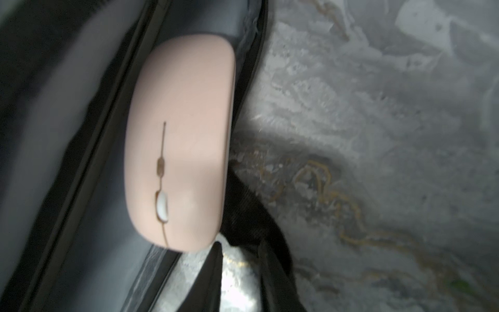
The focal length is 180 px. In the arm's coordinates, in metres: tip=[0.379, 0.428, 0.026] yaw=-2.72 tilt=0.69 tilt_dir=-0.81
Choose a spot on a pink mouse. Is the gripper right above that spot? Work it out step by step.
Pink mouse: at (183, 141)
Spot straight below the gripper: (249, 249)
Gap right in the image ≈ -0.020 m
Gap up in the image ≈ 0.052 m
Image right, in the arm's axes = (cos(yaw), sin(yaw)) = (cos(-2.72), sin(-2.72)) = (-0.912, -0.409)
Image up, in the arm's axes = (-sin(yaw), cos(yaw)) = (0.409, -0.912)
Move = gap right × image right + gap up × image up = -0.020 × (-0.912, -0.409) + 0.052 × (0.409, -0.912) = (0.040, -0.039) m
Goal = tip + move = (0.379, 0.428) + (0.040, -0.039) = (0.419, 0.389) m
Length of the move = √(0.040² + (-0.039)²) = 0.056 m
Lined up (within 0.02 m)? 0.056 ≥ 0.02, so no
